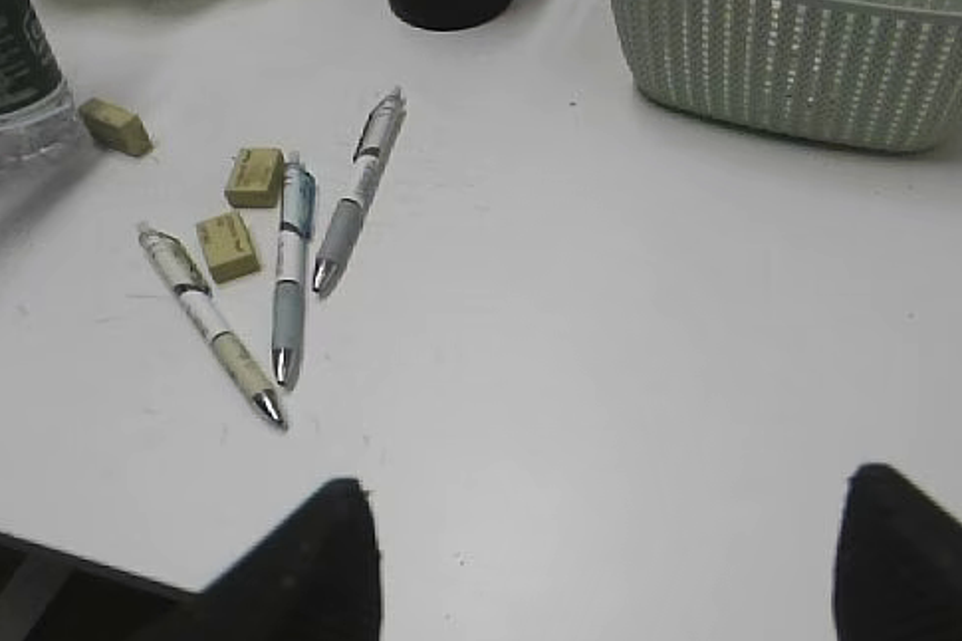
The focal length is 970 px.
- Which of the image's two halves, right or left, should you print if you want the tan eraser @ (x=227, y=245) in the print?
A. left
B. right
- A
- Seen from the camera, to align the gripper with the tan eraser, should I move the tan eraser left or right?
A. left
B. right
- B
